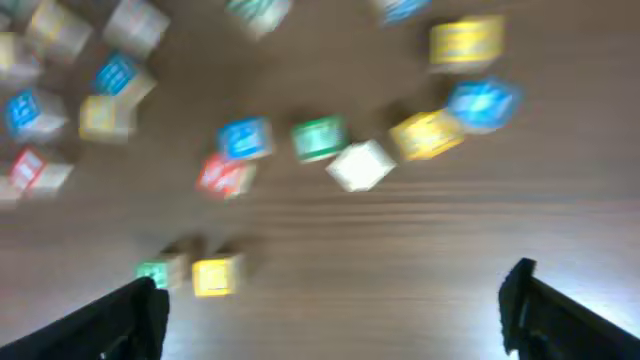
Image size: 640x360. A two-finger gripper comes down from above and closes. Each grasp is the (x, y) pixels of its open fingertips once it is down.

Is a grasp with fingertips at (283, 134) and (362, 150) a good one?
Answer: No

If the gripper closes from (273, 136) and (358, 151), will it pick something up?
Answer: No

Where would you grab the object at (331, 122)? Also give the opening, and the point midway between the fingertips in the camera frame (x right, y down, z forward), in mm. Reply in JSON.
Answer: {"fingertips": [[301, 170], [343, 111]], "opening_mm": 63, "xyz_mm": [4, -33, 288]}

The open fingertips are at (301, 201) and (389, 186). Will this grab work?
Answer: No

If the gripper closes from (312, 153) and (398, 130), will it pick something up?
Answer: No

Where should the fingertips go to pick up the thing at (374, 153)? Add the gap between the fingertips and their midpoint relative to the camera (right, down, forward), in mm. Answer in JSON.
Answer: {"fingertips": [[335, 186], [387, 145]], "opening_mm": 57, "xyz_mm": [38, -11, 282]}

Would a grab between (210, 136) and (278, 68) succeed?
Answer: No

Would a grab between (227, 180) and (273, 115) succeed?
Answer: No

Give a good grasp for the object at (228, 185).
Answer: [[219, 136], [264, 174]]

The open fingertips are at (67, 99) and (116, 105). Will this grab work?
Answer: No

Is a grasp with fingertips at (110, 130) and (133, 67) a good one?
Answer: No

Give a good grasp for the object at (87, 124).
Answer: [[94, 88], [149, 110]]

